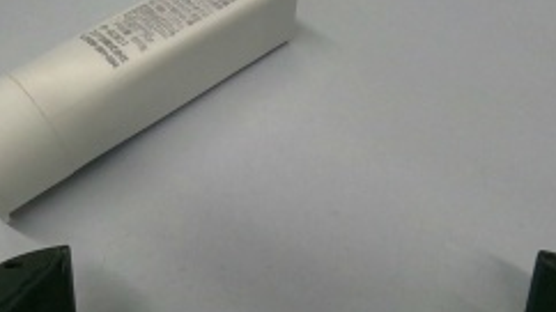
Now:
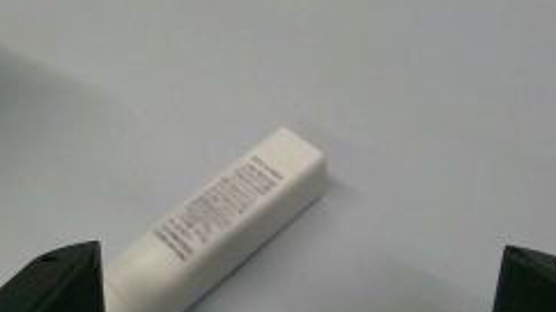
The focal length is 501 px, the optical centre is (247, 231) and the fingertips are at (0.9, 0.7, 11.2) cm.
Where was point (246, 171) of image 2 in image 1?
out of view
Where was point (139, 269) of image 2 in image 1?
[58, 72]
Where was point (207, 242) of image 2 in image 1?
[147, 50]
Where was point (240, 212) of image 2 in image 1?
[189, 23]
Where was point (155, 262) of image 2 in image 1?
[81, 68]
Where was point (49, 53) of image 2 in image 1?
out of view
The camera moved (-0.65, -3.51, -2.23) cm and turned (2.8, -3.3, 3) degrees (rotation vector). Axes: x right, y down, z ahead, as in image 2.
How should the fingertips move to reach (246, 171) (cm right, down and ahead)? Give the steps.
Same point in image 1: out of view, so can't triangulate
Depth ≈ 14.3 cm
Right of the camera = (x − centre x) × depth / focal length = (246 − 247) × 14.3 / 501 = 0.0 cm
Down from the camera = (y − centre y) × depth / focal length = (171 − 231) × 14.3 / 501 = -1.7 cm
From the fingertips = (right, down, depth) − fingertips = (0.0, -1.7, 14.3) − (0.9, 0.7, 11.2) = (-0.9, -2.4, 3.1) cm
Would the fingertips close on that exact spot? no
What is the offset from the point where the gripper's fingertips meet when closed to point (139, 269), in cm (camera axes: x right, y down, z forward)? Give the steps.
Same point in image 1: (58, 72)
Lens distortion: small
With the camera's turn undone = (58, 72) rotated by (-2.8, 3.3, -3) degrees = (85, 110)
Shift in y = 110 − 269 = -159 px
Pixels from centre = 110 − 231 = -121 px
Depth = (focal length × move down − pixels from centre × move ahead) / shift = (501 × (-3.51) − (-121) × (-2.23)) / (-159) = (-1758.51 − 269.83) / (-159) = -2028.34 / (-159) = 12.8 cm
Right of the camera = (x − centre x) × depth / focal length = (139 − 247) × 12.8 / 501 = -2.8 cm
Down from the camera = (y − centre y) × depth / focal length = (269 − 231) × 12.8 / 501 = 1.0 cm
From the fingertips = (right, down, depth) − fingertips = (-2.8, 1.0, 12.8) − (0.9, 0.7, 11.2) = (-3.7, 0.3, 1.6) cm
Would the fingertips close on that exact spot? maybe
